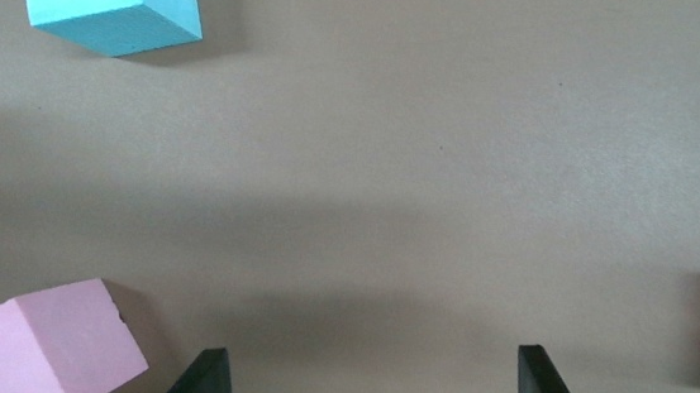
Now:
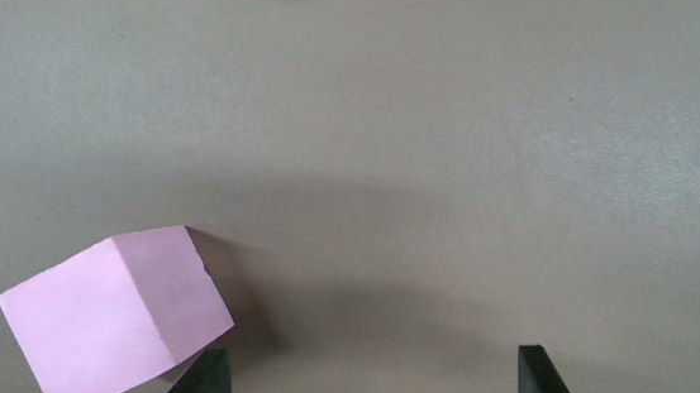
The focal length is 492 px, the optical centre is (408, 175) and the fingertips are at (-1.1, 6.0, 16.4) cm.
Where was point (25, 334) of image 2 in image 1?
out of view
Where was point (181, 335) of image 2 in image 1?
[84, 383]
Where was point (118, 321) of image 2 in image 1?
[18, 374]
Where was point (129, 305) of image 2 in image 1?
[30, 359]
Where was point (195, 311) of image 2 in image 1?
[104, 359]
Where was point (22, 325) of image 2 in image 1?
out of view
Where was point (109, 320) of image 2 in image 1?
[11, 374]
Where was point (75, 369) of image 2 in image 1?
out of view
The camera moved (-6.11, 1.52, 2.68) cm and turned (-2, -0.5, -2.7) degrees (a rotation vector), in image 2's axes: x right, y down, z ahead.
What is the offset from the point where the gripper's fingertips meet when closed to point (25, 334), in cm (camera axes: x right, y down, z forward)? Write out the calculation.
Match in image 1: out of view, so can't triangulate
Depth ≈ 20.8 cm
Right of the camera ≈ -16.4 cm
Down from the camera ≈ 6.8 cm
Offset = (right, down, depth) - fingertips = (-16.4, 6.8, 20.8) - (-1.1, 6.0, 16.4) = (-15.3, 0.8, 4.4) cm
Would the fingertips close on that exact spot? no
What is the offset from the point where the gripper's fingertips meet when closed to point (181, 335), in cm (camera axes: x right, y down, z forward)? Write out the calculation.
Match in image 1: (84, 383)
Lens distortion: small
Corrected for the turn = (84, 383) rotated by (2, 0.5, 2.7) degrees = (86, 347)
Disparity in x = 86 - 181 = -95 px
Pixels from centre = 86 - 408 = -322 px
Depth = (focal length · move right - pixels from centre · move ahead) / disparity = (492 · (-6.11) - (-322) · 2.68) / (-95) = (-3006.12 - (-862.96)) / (-95) = -2143.16 / (-95) = 22.6 cm
Right of the camera ≈ -10.5 cm
Down from the camera ≈ 7.5 cm
Offset = (right, down, depth) - fingertips = (-10.5, 7.5, 22.6) - (-1.1, 6.0, 16.4) = (-9.4, 1.5, 6.2) cm
Would the fingertips close on that exact spot? no
